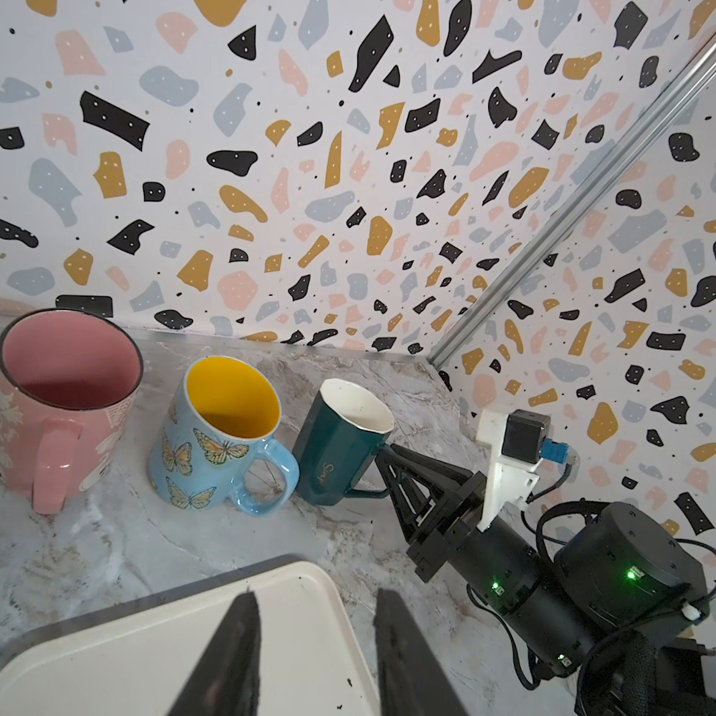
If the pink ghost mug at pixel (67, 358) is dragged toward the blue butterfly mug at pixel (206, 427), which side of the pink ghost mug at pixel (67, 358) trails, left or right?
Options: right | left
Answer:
left
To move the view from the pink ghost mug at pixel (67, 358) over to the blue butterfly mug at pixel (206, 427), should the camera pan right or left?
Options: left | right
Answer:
right
